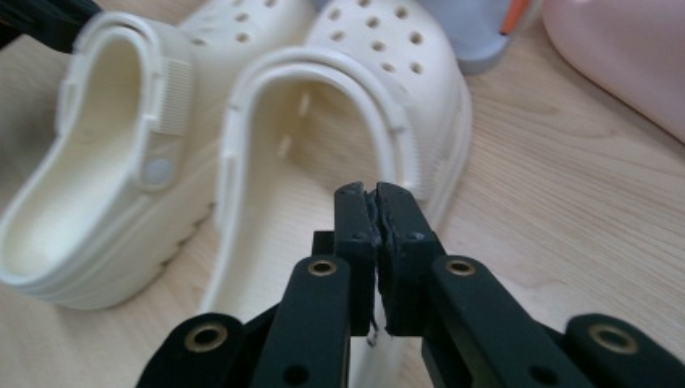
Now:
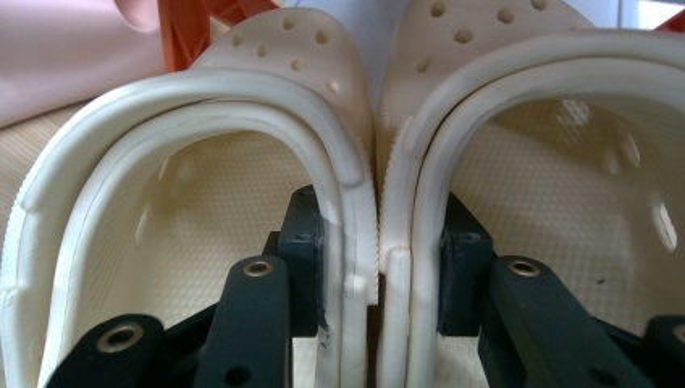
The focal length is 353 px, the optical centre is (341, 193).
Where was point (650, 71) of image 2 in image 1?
out of view
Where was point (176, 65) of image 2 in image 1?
out of view
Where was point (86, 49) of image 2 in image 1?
out of view
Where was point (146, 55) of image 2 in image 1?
out of view
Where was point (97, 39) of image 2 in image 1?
out of view
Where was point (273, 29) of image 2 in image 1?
out of view
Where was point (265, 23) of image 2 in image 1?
out of view
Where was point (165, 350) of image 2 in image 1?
on the gripper
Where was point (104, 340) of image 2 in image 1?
on the gripper
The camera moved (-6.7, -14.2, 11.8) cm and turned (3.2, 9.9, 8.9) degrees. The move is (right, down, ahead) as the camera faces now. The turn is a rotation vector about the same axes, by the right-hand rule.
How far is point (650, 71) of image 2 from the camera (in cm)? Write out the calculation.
In image 1: out of view, so can't triangulate
Depth ≈ 7.2 cm
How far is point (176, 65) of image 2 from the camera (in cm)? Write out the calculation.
In image 1: out of view, so can't triangulate
Depth ≈ 18.5 cm
